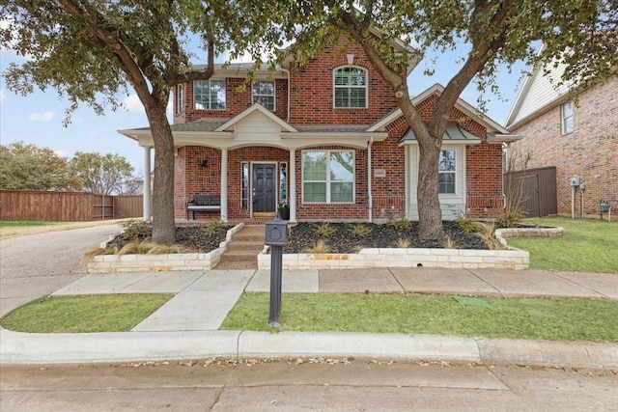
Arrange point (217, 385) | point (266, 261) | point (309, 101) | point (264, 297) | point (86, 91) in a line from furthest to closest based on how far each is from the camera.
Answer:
point (309, 101) → point (86, 91) → point (266, 261) → point (264, 297) → point (217, 385)

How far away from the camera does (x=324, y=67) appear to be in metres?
12.5

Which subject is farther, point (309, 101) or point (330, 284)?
point (309, 101)

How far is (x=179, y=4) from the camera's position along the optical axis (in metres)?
6.76

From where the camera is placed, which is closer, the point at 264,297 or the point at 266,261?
the point at 264,297

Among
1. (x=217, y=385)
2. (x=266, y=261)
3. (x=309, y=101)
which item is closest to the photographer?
(x=217, y=385)

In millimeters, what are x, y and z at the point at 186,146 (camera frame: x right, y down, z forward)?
(-4491, -2201, 12164)

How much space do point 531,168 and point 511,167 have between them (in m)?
10.3

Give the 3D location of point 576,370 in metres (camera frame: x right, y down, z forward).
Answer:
(2.62, 1.60, 3.23)

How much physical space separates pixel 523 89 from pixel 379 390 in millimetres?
22854

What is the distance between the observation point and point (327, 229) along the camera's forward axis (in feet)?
28.9

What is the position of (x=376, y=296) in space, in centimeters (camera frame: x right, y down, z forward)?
(102, 138, 504)

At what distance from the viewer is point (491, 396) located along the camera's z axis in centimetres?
279

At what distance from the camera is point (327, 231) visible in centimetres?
866

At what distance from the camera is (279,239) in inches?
155

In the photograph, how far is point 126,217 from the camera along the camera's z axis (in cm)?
2306

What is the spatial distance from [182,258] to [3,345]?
11.2ft

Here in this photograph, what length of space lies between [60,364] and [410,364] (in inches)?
143

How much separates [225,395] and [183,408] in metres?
0.34

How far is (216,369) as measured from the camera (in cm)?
326

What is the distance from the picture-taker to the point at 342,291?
5289mm

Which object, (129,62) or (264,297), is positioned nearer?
(264,297)

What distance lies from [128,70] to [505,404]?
8.41 metres
